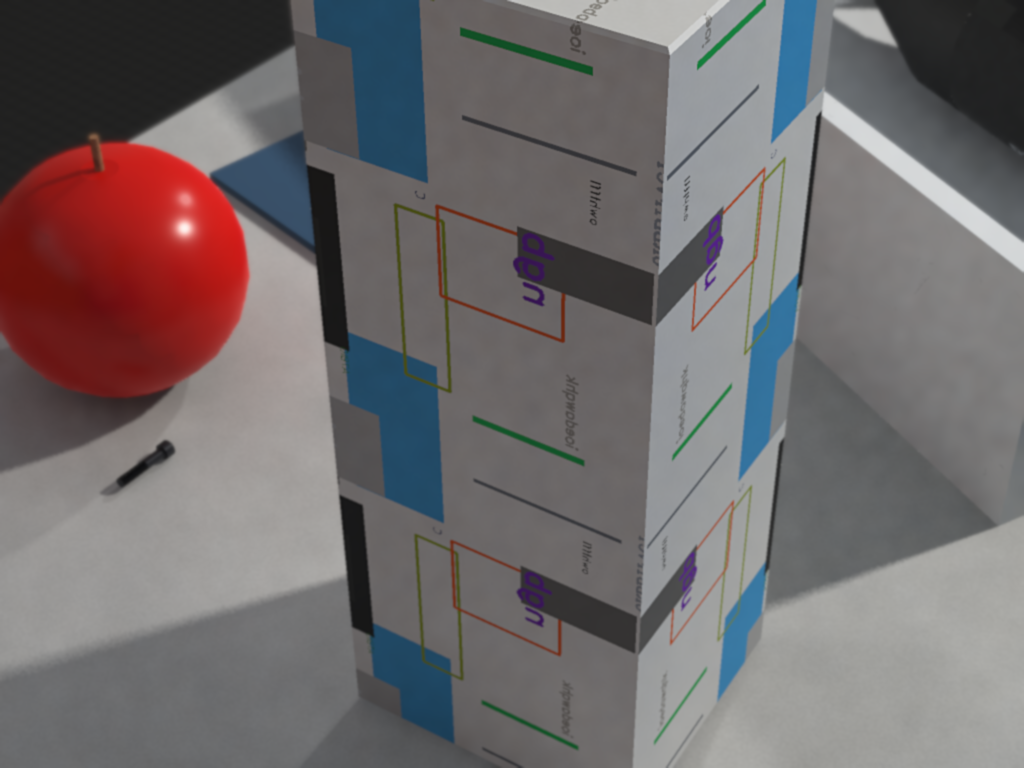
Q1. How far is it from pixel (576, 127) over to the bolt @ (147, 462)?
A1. 9.1 inches

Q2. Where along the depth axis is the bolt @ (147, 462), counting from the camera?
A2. 19.0 inches

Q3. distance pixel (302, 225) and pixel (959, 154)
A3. 8.5 inches

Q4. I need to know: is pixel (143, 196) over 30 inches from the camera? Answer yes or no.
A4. no

